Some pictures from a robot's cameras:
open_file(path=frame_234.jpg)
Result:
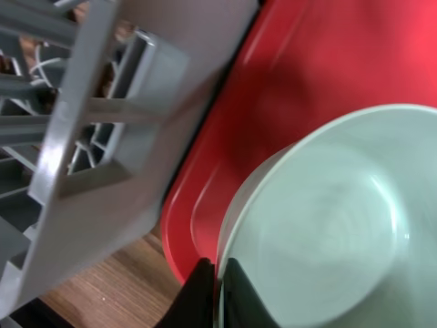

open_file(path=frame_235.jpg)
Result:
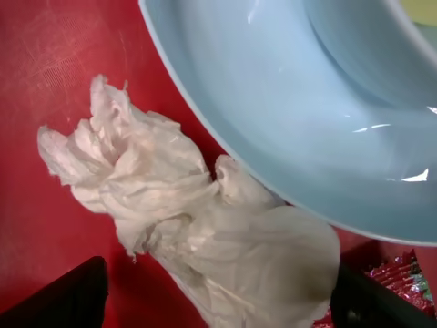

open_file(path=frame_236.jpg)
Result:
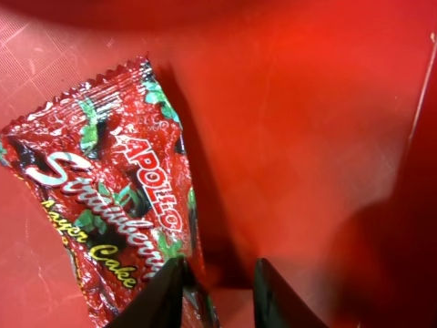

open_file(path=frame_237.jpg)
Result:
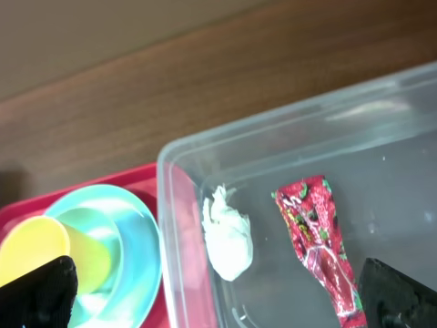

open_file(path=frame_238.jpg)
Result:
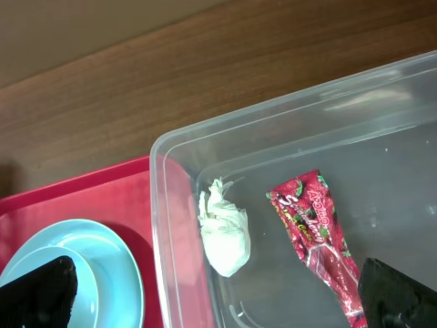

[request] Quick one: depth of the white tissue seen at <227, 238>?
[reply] 26.3 cm.
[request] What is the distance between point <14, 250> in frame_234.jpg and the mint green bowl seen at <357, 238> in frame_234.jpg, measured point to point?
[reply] 16.7 cm.
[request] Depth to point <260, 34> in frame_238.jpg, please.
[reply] 39.1 cm.
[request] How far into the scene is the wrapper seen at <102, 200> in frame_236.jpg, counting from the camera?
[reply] 8.6 cm.
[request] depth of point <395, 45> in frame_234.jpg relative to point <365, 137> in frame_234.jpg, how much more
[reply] 3.8 cm.
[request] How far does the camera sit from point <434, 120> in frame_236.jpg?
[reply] 8.9 cm.
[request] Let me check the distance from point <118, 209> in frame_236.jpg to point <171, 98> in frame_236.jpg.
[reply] 3.7 cm.
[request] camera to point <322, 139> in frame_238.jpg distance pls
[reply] 30.0 cm.
